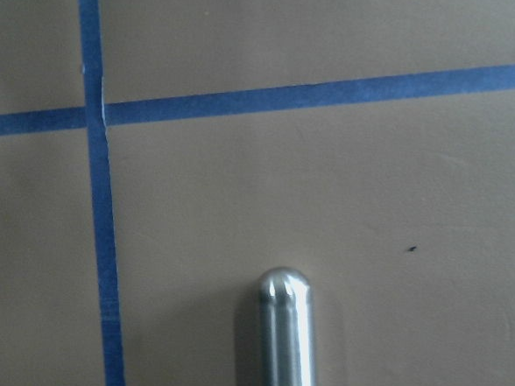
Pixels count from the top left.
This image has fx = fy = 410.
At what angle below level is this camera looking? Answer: 80 degrees
